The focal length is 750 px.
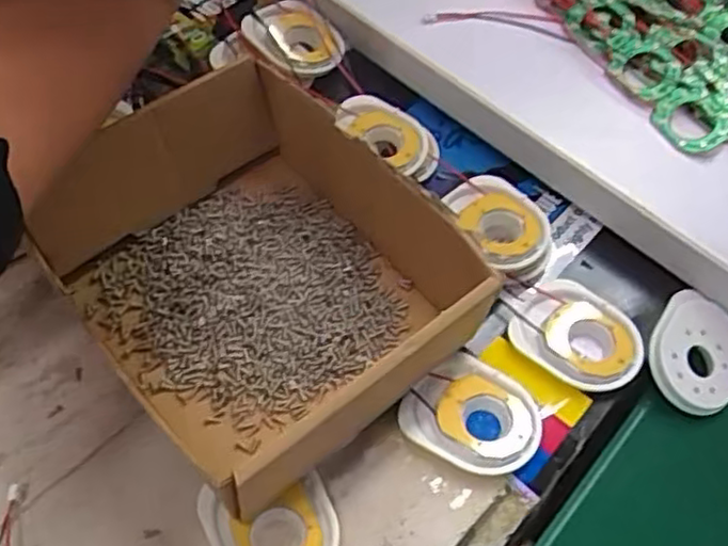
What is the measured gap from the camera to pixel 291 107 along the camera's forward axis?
1.169 ft

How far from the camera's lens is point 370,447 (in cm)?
32.0

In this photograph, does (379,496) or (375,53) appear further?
(375,53)

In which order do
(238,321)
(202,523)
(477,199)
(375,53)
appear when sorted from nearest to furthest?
(202,523) < (238,321) < (477,199) < (375,53)

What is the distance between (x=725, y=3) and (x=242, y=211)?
0.985ft

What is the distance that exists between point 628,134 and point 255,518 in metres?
0.280

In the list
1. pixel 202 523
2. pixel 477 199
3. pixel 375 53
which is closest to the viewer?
pixel 202 523

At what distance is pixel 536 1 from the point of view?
44.8 cm

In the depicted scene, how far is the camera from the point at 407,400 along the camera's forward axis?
1.071 ft

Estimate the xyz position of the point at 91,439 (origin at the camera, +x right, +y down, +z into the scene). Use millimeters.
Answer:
(-116, 71, 319)

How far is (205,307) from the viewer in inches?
13.16

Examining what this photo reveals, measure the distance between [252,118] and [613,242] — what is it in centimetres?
19.4

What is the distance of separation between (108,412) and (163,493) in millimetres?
45

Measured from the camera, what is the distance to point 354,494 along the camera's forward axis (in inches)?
12.16

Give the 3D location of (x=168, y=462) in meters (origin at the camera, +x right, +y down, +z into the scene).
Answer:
(-0.082, 0.079, 0.313)

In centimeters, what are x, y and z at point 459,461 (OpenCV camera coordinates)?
(4.0, 7.8, 31.3)

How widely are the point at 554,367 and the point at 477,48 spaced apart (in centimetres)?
26.5

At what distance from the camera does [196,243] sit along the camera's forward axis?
355 mm

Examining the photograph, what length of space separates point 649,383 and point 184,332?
0.694ft

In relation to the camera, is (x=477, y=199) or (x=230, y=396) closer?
(x=230, y=396)

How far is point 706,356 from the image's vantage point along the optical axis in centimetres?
35.2

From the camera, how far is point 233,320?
330 millimetres

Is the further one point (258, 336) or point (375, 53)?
point (375, 53)
